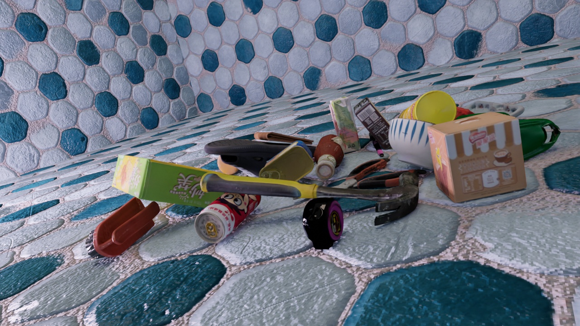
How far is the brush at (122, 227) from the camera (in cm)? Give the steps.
Edge pixels: (90, 256), (156, 202)
Actual size across the view ≈ 14.0 cm
Apparent size = √((156 - 90)² + (256 - 202)²) = 85 px
Focal length ≈ 420 px
Depth = focal length · actual size / apparent size = 420 · 14.0 / 85 = 69.2 cm
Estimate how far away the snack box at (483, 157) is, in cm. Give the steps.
Edge pixels: (432, 165), (522, 148)
Actual size across the view ≈ 12.3 cm
Apparent size = √((522 - 432)² + (165 - 148)²) = 92 px
Depth = focal length · actual size / apparent size = 420 · 12.3 / 92 = 56.2 cm
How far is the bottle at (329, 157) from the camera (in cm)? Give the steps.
Edge pixels: (338, 136), (317, 177)
Actual size across the view ≈ 9.0 cm
Apparent size = √((338 - 317)² + (177 - 136)²) = 46 px
Depth = focal length · actual size / apparent size = 420 · 9.0 / 46 = 82.2 cm
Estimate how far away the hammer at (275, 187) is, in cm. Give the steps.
Edge pixels: (202, 190), (418, 190)
Actual size across the view ≈ 31.6 cm
Apparent size = 418 - 202 = 216 px
Depth = focal length · actual size / apparent size = 420 · 31.6 / 216 = 61.4 cm
